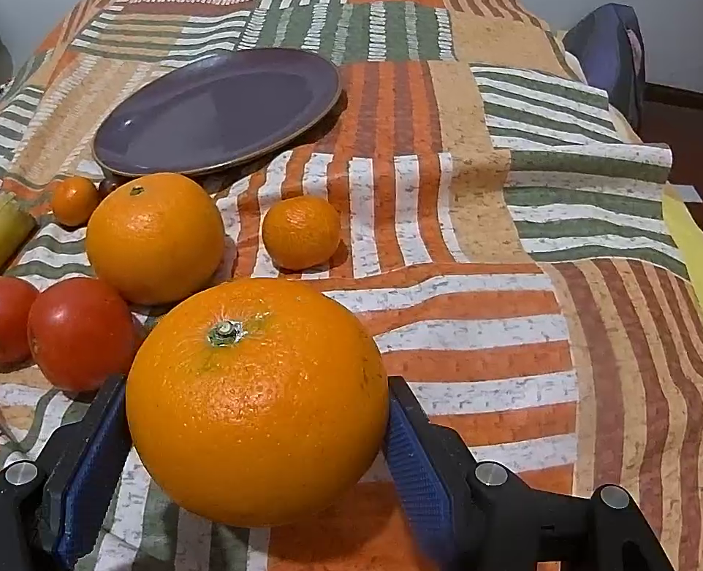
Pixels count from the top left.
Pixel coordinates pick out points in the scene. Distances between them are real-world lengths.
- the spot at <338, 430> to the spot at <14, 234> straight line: 0.27m
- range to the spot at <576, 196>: 0.24m
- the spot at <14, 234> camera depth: 0.23m
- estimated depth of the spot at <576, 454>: 0.15m
